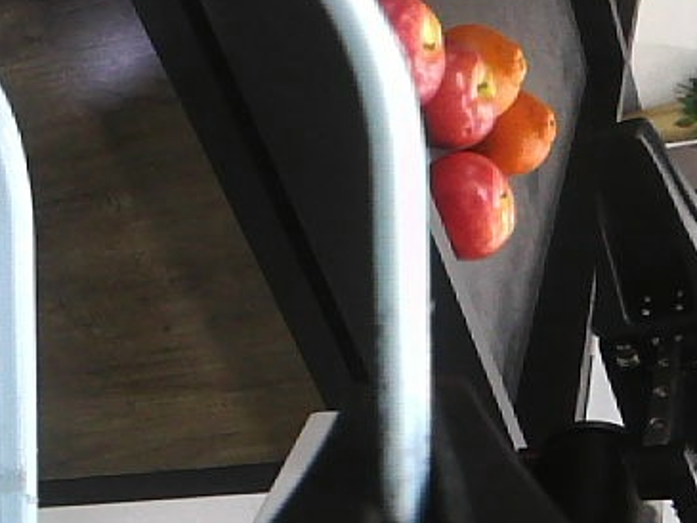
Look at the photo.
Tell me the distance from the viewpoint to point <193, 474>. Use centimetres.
about 100.4 cm
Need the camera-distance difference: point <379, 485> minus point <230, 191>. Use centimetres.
about -67.2 cm
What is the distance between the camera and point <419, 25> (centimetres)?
about 72.4 cm
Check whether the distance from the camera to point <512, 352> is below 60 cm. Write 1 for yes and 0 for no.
0
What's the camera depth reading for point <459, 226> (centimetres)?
about 79.7 cm
